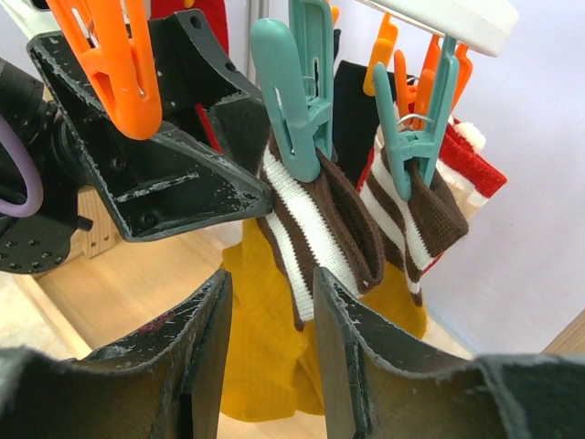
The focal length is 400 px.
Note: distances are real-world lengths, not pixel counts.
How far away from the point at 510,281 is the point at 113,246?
0.57 metres

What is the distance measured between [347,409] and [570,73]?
443 mm

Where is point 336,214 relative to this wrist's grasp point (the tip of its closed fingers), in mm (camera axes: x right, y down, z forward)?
(24, -23, 5)

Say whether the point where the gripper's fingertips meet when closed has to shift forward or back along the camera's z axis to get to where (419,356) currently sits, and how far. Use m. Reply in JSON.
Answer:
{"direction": "back", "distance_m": 0.077}

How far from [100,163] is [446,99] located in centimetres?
15.2

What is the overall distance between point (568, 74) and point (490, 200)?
0.519ft

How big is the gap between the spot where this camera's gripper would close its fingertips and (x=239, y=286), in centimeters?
6.4

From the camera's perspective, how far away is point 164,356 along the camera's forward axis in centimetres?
7.0

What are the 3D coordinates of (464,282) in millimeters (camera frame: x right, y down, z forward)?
(240, 87, 553)

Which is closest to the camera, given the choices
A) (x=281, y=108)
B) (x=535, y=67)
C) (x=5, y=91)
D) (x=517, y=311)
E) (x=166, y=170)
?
(x=281, y=108)

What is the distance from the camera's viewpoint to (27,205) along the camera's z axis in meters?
0.24

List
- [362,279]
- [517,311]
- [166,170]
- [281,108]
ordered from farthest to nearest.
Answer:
[517,311], [166,170], [362,279], [281,108]

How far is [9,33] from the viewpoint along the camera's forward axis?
527 mm

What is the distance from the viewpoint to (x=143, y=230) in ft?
0.62

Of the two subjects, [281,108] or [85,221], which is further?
[85,221]

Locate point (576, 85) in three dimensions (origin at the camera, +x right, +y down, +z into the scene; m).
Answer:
(0.276, -0.130, 0.387)

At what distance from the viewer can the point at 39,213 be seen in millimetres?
257

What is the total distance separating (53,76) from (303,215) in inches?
4.79

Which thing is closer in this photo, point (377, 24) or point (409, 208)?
point (409, 208)

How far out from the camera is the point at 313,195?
154 mm

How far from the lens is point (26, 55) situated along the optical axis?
0.55m

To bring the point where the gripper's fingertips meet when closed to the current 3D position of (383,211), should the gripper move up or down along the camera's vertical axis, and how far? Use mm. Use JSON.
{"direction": "up", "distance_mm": 25}

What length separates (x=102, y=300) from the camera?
1.774ft

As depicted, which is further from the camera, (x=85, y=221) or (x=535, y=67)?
(x=535, y=67)

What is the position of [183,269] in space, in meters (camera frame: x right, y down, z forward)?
(-0.166, 0.076, 0.597)

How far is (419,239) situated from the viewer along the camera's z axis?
0.18 meters
